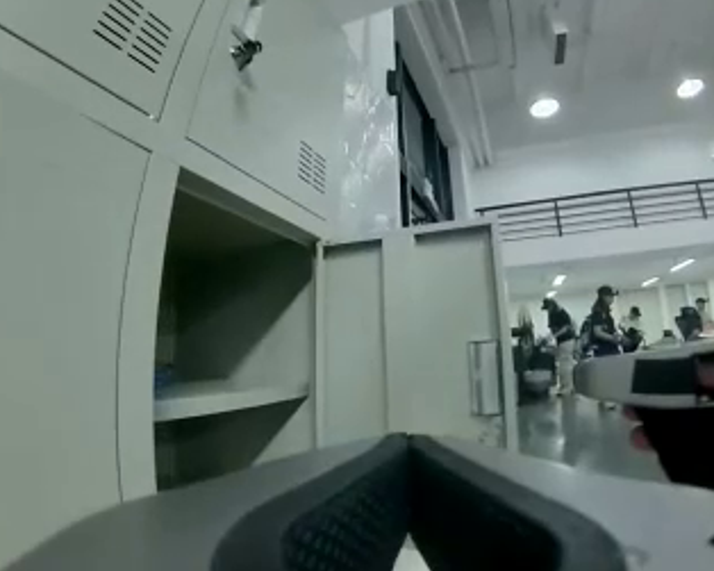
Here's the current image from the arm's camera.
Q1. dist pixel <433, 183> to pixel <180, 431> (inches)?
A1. 192.0in

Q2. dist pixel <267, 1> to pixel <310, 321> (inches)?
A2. 19.0in

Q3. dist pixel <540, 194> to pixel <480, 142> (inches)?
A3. 60.9in

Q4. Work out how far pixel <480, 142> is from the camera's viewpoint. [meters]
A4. 6.093m

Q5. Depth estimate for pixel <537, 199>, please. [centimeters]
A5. 587.1cm

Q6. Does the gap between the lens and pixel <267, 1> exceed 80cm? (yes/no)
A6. no

